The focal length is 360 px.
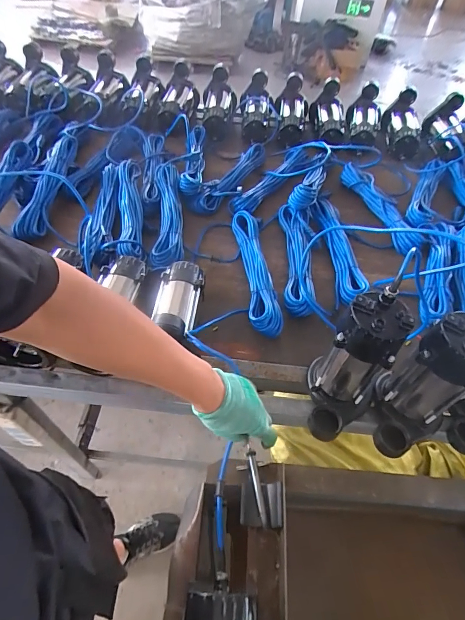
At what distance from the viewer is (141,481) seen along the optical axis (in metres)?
1.242

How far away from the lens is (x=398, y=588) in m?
0.663

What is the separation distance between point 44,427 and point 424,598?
85.7cm

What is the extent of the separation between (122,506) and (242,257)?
96.5 cm

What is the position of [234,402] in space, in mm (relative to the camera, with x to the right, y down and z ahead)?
(3, 129, 494)

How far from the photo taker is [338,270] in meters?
0.825

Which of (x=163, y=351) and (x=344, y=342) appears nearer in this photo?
(x=163, y=351)

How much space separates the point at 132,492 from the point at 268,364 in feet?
2.786

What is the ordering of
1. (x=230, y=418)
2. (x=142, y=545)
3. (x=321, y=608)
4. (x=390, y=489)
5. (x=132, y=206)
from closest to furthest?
1. (x=230, y=418)
2. (x=390, y=489)
3. (x=321, y=608)
4. (x=132, y=206)
5. (x=142, y=545)

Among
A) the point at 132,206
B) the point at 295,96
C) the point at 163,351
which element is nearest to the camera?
the point at 163,351

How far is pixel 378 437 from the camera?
602mm

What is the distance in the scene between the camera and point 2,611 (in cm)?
23.9

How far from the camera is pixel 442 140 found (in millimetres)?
1114

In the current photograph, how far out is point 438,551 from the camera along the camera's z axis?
676 mm

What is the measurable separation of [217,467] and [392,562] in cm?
41.6

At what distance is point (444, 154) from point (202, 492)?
1189 mm

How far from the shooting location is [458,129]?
3.710 feet

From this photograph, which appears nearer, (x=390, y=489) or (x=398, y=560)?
(x=390, y=489)

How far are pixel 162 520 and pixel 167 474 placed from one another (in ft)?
0.469

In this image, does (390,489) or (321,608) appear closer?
(390,489)

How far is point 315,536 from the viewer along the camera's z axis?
0.711 metres

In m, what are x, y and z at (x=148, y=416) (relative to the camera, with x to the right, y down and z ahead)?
(-0.328, 0.416, 1.393)

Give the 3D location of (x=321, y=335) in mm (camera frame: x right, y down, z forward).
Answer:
(174, 50, 699)
